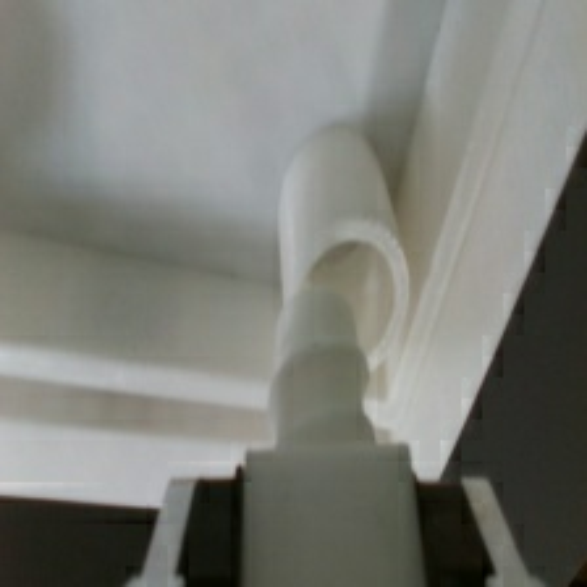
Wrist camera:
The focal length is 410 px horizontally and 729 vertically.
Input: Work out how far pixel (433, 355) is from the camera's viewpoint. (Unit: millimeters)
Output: 119 mm or so.
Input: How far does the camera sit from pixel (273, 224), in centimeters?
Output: I'd estimate 12.9 cm.
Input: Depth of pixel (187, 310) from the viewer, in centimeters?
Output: It's roughly 12.4 cm from the lens.
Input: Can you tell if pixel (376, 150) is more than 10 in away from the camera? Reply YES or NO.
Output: NO.
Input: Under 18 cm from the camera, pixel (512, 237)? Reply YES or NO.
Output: YES.
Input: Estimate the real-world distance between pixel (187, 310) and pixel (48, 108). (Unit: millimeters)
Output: 47 mm
